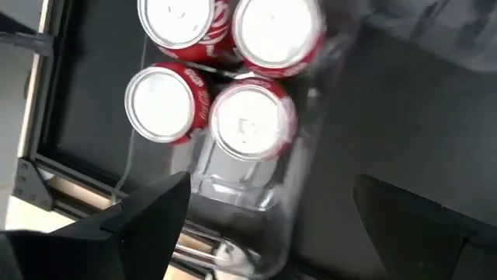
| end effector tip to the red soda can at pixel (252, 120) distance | 7.0 cm |
